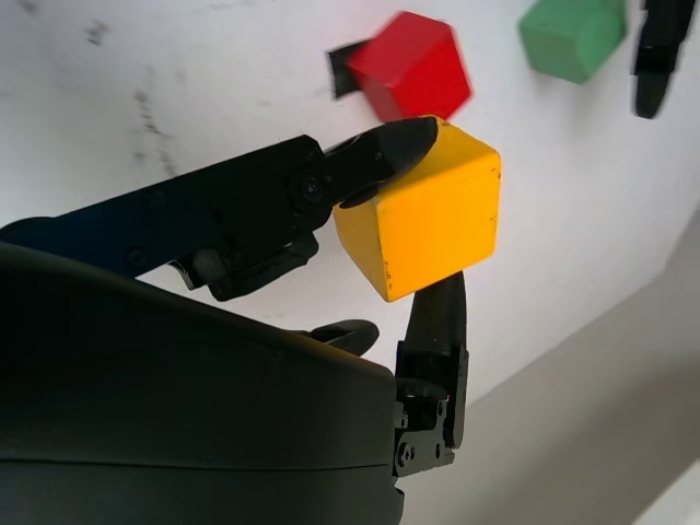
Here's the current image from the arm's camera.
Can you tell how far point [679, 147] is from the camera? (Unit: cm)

57.5 cm.

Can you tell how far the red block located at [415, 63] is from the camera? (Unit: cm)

22.3 cm.

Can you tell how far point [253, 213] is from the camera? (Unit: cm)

8.5 cm.

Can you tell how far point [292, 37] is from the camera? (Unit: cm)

23.0 cm.

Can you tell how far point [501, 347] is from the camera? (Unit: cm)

63.1 cm.

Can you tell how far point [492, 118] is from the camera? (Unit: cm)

35.1 cm.

